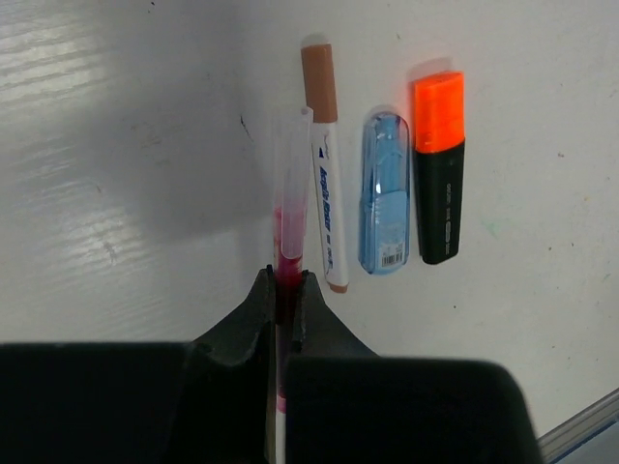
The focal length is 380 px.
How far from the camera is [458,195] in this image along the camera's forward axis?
0.20m

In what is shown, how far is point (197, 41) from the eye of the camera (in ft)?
0.46

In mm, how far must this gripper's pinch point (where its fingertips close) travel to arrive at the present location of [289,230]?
36

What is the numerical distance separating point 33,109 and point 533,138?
0.25 m

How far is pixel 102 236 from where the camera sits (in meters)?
0.15

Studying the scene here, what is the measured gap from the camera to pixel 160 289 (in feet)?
0.57

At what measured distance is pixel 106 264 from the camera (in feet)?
0.53

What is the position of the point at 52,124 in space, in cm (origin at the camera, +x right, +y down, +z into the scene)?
(-9.0, -3.9, 13.2)

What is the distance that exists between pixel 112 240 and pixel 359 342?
0.12 metres

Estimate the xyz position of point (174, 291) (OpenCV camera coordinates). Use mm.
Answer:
(-63, 27, 178)

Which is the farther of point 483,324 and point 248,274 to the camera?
point 483,324

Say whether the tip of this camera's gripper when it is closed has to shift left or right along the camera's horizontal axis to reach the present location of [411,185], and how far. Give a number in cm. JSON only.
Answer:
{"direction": "right", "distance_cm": 6.1}

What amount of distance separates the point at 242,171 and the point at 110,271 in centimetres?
7.1

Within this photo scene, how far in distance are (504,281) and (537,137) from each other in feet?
0.35

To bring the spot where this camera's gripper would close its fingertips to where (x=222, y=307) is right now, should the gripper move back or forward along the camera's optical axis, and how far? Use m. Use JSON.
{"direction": "forward", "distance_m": 0.043}

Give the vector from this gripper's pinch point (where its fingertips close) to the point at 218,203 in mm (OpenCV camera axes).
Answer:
(-34, -31, 19)

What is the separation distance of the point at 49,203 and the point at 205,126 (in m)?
0.07

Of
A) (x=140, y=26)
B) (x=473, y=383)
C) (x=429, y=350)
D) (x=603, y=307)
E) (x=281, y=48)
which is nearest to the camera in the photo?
(x=473, y=383)

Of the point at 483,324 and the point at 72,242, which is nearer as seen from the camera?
the point at 72,242

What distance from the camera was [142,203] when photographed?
0.511ft

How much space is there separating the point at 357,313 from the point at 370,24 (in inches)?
6.11

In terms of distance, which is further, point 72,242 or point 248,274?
point 248,274

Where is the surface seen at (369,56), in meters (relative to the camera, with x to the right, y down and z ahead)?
(0.027, -0.079, 0.167)

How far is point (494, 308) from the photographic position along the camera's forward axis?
288 millimetres

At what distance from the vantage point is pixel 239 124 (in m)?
0.16

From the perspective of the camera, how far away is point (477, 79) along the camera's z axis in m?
0.19

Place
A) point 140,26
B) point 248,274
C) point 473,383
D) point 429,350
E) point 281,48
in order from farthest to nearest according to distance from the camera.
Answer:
point 429,350 > point 248,274 > point 281,48 > point 140,26 > point 473,383
